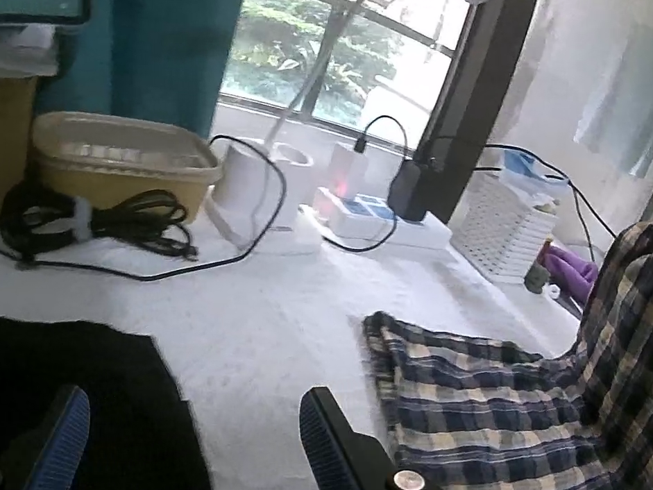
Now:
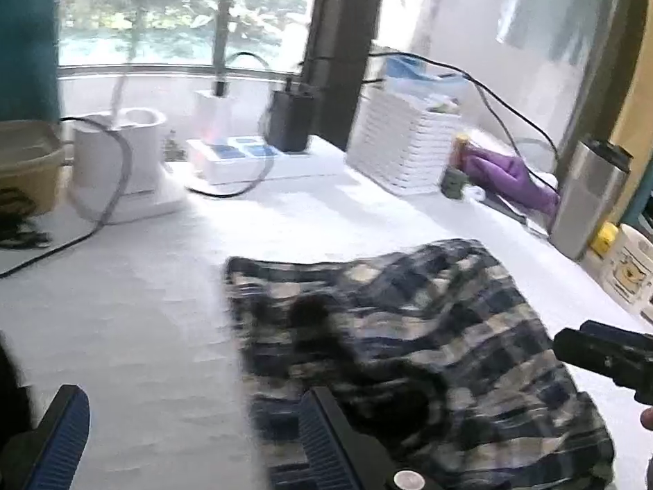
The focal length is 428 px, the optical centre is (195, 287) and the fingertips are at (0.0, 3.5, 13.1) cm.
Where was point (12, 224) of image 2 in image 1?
[157, 228]
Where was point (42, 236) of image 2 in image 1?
[192, 248]
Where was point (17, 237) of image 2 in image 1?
[163, 242]
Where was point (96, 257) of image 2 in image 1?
[241, 283]
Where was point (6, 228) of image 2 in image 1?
[151, 231]
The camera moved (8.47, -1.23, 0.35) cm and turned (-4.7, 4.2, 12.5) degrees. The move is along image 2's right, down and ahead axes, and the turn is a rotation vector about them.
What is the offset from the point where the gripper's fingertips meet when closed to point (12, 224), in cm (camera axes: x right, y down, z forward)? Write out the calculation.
Match in image 1: (157, 228)
Lens distortion: too large to triangulate
Depth by eye ≈ 32.5 cm
Right of the camera ≈ -15.0 cm
Down from the camera ≈ -5.2 cm
From the fingertips = (right, down, depth) - fingertips = (-15.0, -5.2, 32.5) - (0.0, 3.5, 13.1) = (-15.0, -8.7, 19.4) cm
Is that point where the fingertips would close? no
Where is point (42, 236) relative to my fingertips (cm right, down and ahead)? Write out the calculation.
Match in image 1: (192, 248)
Lens distortion: too large to triangulate
Depth by eye ≈ 32.7 cm
Right of the camera ≈ -12.3 cm
Down from the camera ≈ -4.1 cm
From the fingertips = (right, down, depth) - fingertips = (-12.3, -4.1, 32.7) - (0.0, 3.5, 13.1) = (-12.3, -7.6, 19.6) cm
Is that point where the fingertips would close? no
